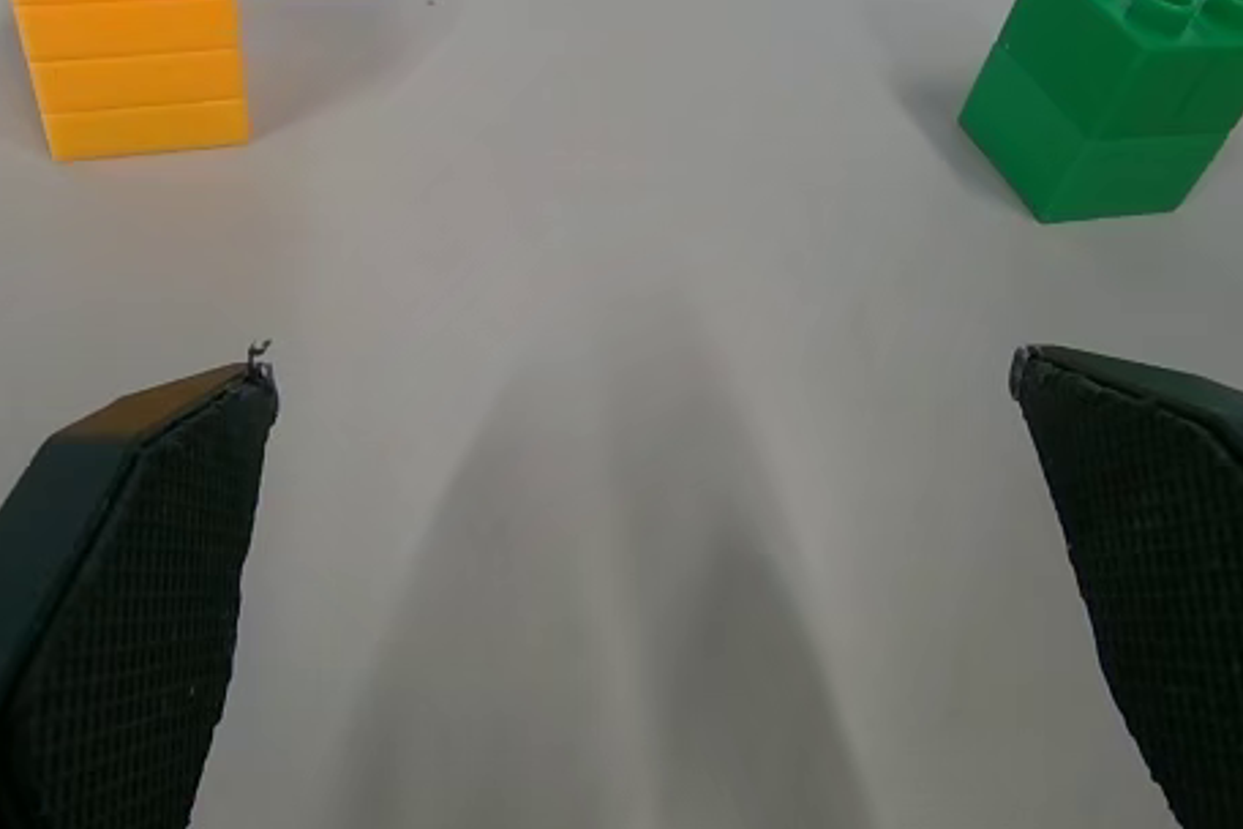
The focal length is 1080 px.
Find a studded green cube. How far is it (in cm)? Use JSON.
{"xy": [1132, 55], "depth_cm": 17.3}
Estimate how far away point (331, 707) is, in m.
0.120
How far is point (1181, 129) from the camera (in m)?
0.186
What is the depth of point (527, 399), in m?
0.155
